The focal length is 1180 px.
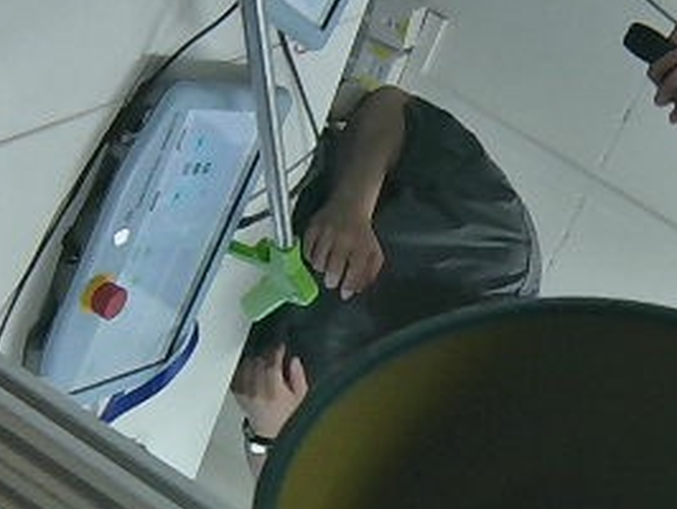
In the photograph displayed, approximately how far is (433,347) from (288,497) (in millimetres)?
31

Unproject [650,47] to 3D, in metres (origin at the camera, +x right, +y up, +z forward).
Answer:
(0.322, 0.215, 1.227)

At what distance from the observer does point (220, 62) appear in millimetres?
993

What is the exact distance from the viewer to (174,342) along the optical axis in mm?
1141

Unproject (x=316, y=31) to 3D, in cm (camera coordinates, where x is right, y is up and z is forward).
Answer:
(-1.6, 18.7, 104.7)

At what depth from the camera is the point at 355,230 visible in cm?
139.4

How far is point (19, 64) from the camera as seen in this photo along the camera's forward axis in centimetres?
77.7

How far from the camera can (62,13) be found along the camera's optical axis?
789mm

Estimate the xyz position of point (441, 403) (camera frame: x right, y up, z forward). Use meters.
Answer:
(0.015, -0.022, 0.175)

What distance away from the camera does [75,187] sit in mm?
907

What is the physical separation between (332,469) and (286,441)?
0.034 ft

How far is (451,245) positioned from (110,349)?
1.755ft

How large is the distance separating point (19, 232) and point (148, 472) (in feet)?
1.204

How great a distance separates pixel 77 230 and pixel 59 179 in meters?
0.056

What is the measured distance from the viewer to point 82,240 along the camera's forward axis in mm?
923

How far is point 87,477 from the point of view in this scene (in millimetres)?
550

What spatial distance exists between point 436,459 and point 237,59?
0.870 metres

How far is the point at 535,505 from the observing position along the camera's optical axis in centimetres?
18.3
